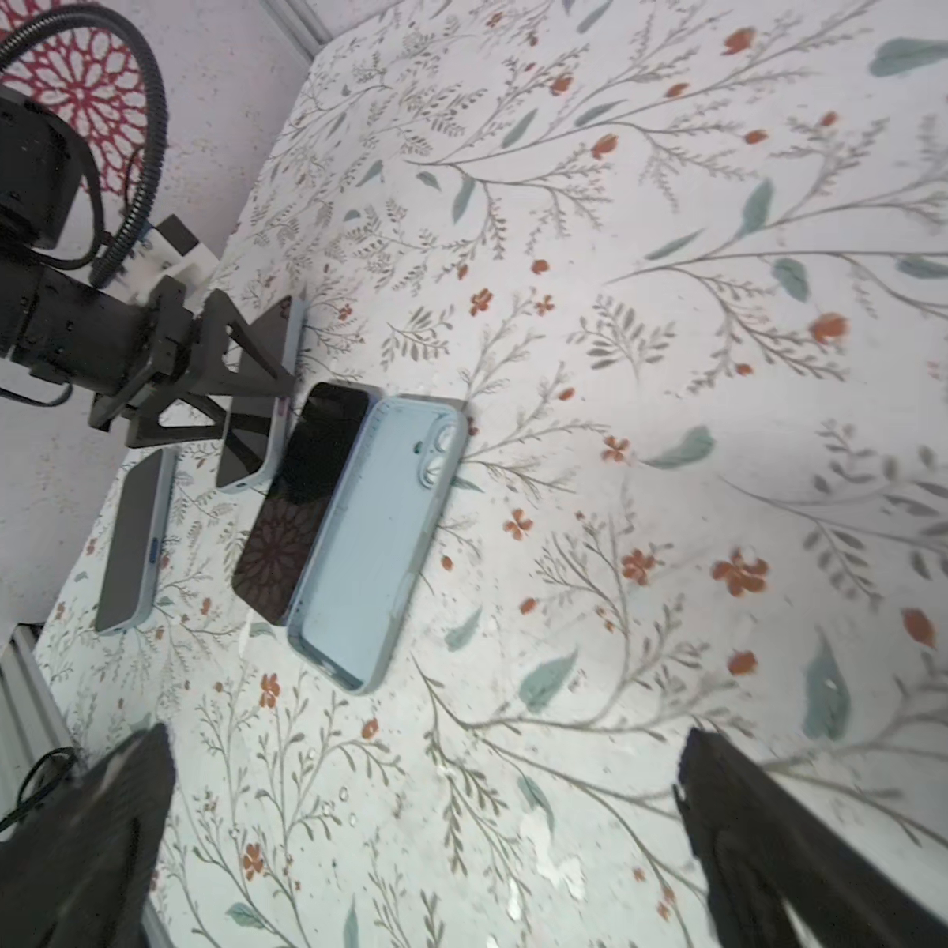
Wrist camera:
lateral correction for the phone case near column 405, row 459: left
depth of the phone case near column 405, row 459: 310mm
